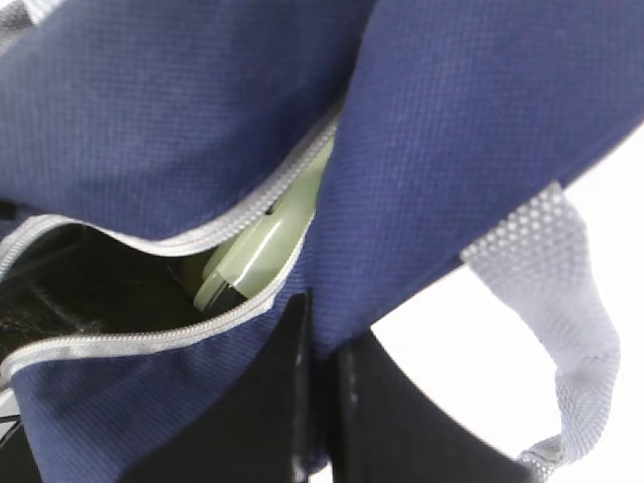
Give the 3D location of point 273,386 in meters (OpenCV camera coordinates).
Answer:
(-0.008, 0.026, 0.078)

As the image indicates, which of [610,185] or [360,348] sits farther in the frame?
[610,185]

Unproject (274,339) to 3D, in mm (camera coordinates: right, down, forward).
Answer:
(-9, 22, 94)

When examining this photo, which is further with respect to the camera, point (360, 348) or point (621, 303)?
point (621, 303)

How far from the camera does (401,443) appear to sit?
63 mm

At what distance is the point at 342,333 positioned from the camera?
9.5 centimetres

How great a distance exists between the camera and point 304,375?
0.085 m

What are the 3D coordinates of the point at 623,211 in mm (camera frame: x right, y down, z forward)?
(189, -7, 315)

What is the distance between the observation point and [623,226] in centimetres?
31.5

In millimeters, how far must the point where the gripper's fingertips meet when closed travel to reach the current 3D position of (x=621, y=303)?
275

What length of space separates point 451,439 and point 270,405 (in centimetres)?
2.6

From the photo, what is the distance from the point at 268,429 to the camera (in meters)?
0.067

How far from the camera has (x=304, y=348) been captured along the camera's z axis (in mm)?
92

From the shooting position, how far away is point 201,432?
0.066 m

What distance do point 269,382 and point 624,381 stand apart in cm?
32.2

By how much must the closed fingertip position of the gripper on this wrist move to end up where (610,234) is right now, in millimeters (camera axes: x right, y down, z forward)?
(183, -18, 195)

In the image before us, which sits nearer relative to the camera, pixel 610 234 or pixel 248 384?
pixel 248 384

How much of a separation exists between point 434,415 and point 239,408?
0.092ft

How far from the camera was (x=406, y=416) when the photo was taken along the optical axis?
0.231 feet

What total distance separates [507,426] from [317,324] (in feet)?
0.873

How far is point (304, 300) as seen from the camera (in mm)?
110

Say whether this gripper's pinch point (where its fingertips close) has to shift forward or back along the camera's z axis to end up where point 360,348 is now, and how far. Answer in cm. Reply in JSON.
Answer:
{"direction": "back", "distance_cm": 3.1}
